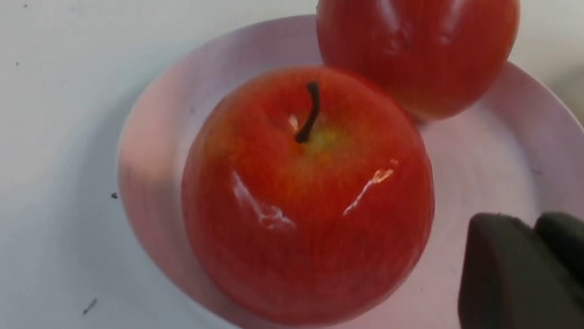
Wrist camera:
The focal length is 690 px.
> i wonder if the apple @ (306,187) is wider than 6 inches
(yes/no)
No
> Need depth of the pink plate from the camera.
Its depth is about 11.4 inches.
